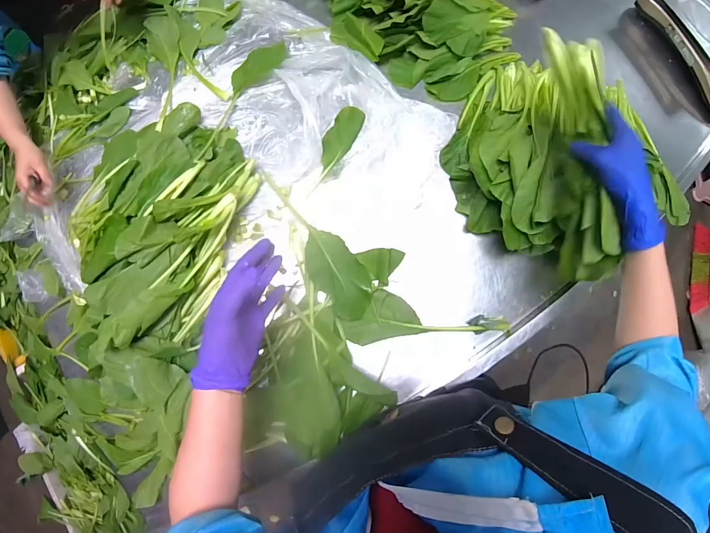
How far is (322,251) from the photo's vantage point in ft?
1.848

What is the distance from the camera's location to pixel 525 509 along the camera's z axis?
16.1cm

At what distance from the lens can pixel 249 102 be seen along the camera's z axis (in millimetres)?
622

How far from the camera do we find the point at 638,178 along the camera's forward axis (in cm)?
32.3

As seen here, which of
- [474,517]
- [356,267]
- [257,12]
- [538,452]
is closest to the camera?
[474,517]

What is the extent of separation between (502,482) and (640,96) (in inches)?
30.34

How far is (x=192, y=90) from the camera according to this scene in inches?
24.18

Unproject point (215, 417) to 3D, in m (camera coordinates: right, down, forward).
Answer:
(-0.136, 0.150, 0.362)

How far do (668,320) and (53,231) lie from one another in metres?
0.925

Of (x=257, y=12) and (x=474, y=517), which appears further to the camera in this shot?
(x=257, y=12)

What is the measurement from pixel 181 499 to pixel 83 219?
1.503 ft

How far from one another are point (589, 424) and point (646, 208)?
9.10 inches

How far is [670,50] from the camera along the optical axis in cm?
57.8

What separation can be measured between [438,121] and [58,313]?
29.03 inches

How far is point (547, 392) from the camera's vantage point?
1089mm

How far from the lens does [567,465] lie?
0.671 feet

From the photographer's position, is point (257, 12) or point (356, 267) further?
point (257, 12)

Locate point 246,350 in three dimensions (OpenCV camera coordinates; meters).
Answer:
(-0.108, 0.085, 0.389)

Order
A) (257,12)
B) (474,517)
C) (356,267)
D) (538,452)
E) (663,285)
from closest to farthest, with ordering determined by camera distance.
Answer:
(474,517) < (538,452) < (663,285) < (356,267) < (257,12)

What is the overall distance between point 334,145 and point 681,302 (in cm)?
134.2

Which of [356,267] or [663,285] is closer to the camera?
[663,285]

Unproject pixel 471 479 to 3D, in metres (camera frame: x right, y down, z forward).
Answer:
(0.077, 0.132, 0.222)

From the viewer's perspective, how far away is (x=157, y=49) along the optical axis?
61.0 centimetres
